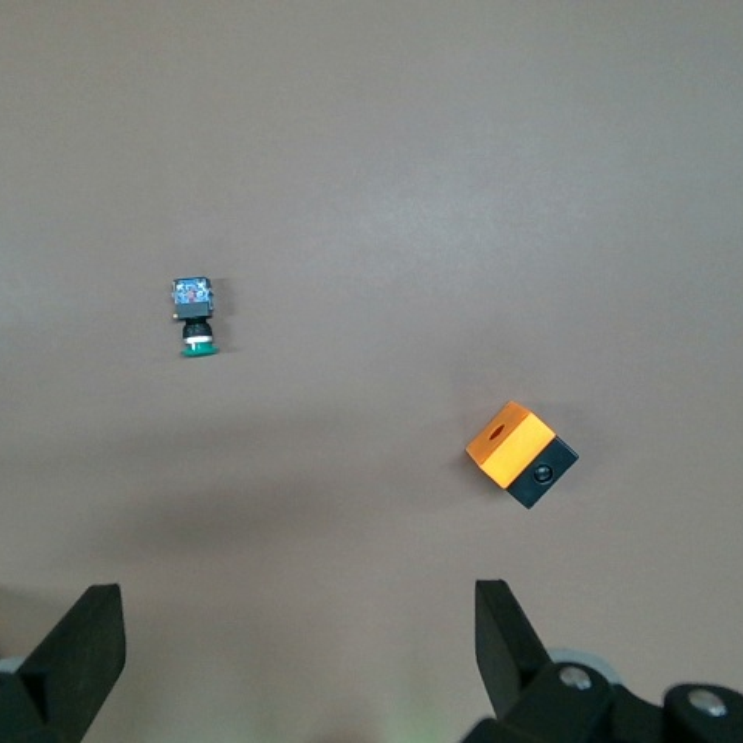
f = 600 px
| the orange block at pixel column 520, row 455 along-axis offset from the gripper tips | 39.7 centimetres |
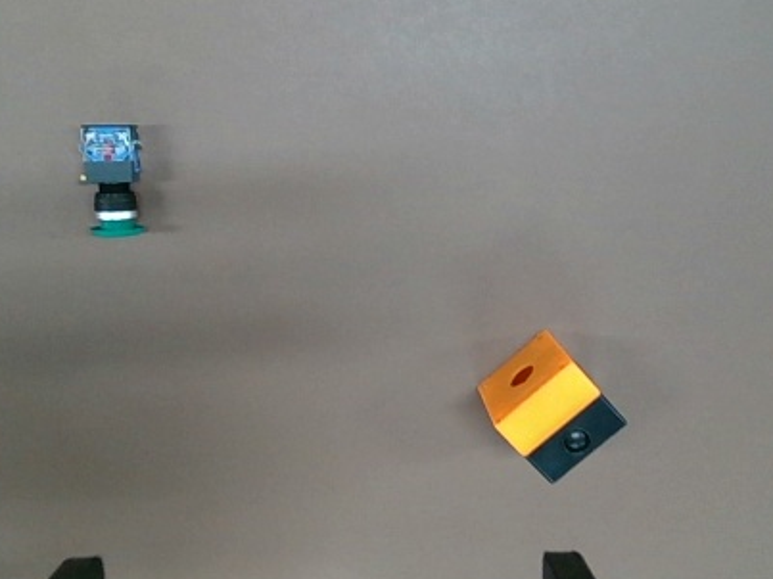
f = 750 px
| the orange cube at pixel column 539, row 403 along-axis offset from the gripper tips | 35.1 centimetres |
